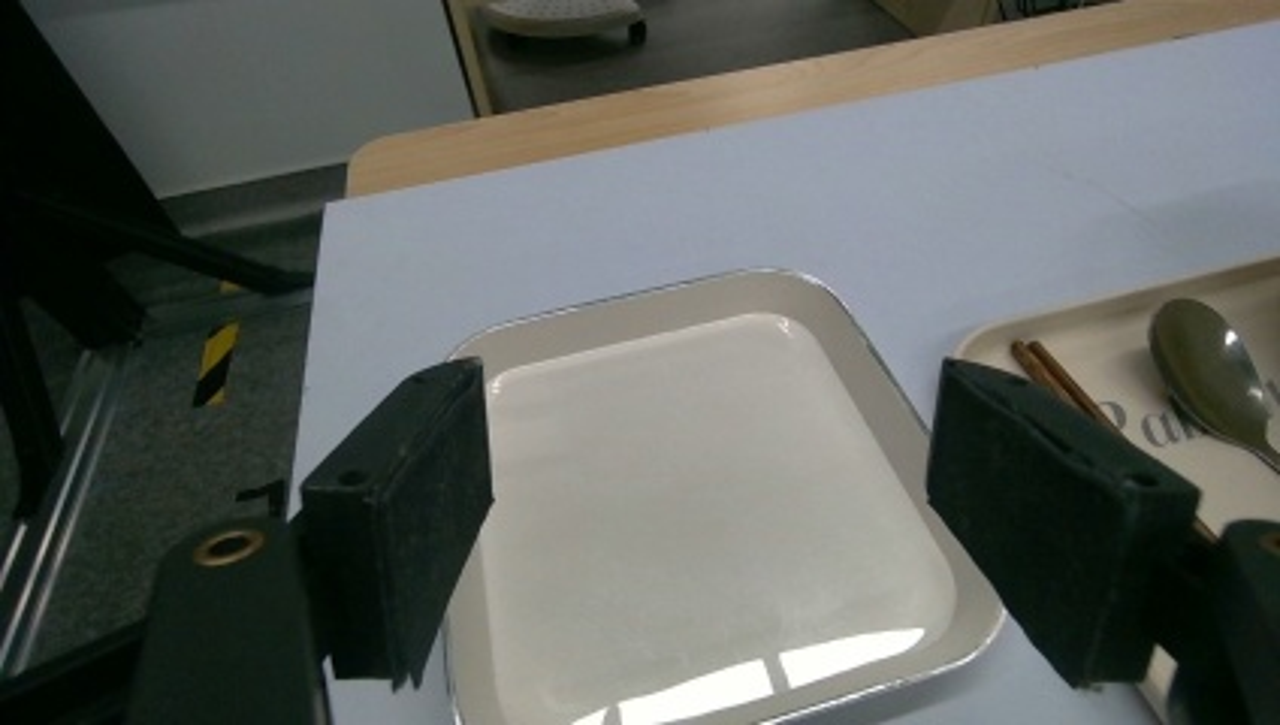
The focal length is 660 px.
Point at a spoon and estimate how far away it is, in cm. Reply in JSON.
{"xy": [1196, 345], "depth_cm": 21.3}
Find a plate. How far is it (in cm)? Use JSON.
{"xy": [723, 575], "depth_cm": 19.3}
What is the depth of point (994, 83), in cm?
36.5
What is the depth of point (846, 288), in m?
0.271
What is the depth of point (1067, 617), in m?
0.073
